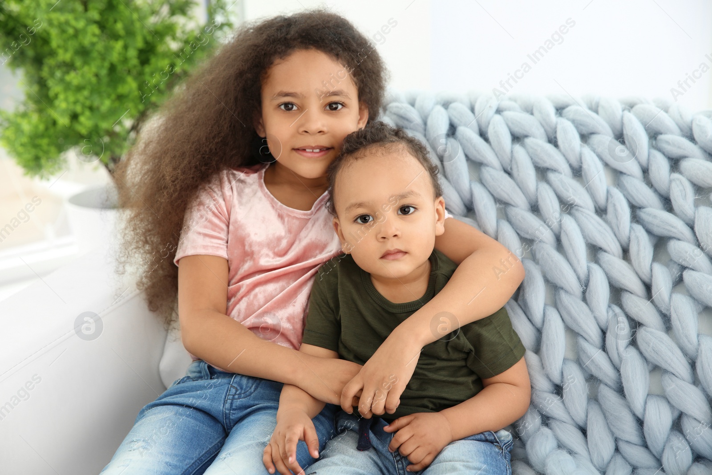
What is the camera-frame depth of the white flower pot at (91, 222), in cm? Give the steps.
Opposite edges: (86, 189), (104, 244)
True size parallel to the image plane ≈ 13.7 cm
Apparent size = √((104 − 86)² + (244 − 189)²) = 58 px
Focal length ≈ 550 px
Distance from the camera = focal length × true size / apparent size = 550 × 13.7 / 58 = 129.9 cm
